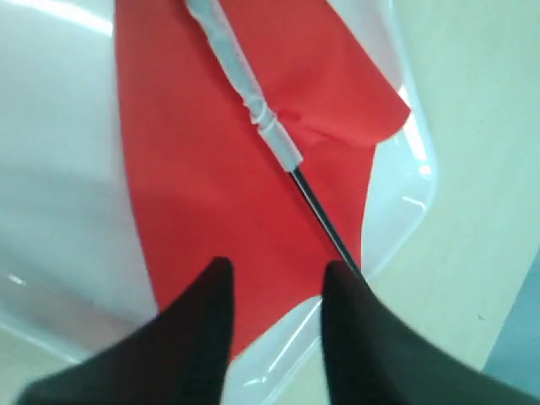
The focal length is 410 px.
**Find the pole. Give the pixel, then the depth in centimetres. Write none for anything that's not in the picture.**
x=316, y=207, 24.6 centimeters

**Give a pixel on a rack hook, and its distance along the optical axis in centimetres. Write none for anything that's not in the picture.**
none

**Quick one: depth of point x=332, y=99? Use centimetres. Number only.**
22.4

